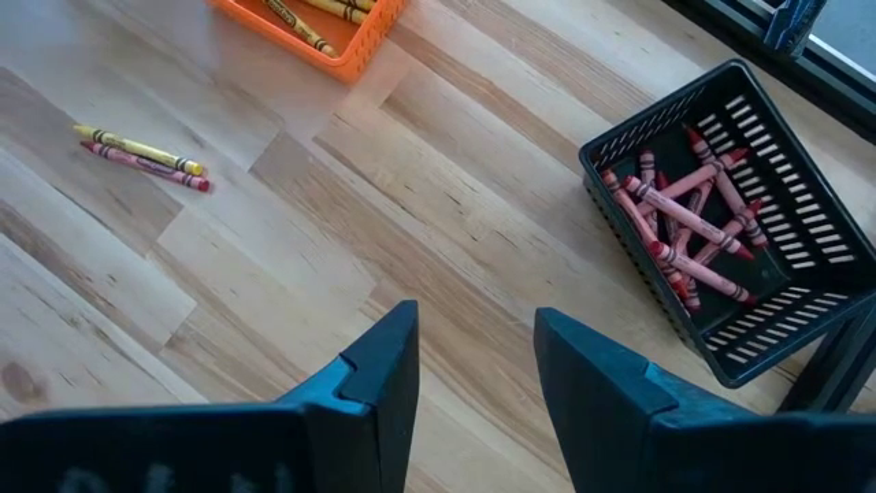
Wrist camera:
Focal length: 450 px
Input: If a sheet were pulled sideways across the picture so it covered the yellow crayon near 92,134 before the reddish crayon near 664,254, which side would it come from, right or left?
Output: left
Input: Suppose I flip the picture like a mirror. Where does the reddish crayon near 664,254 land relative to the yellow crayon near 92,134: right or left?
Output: left
